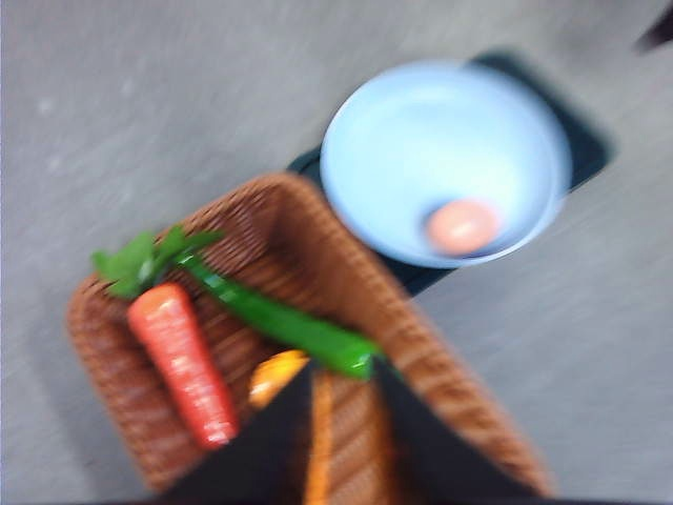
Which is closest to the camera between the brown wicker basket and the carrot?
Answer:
I'd say the carrot.
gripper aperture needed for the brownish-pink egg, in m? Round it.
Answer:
I'd put it at 0.05m.
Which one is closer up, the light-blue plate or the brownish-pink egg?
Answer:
The brownish-pink egg is nearer.
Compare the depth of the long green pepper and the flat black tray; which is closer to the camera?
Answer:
Looks like the long green pepper.
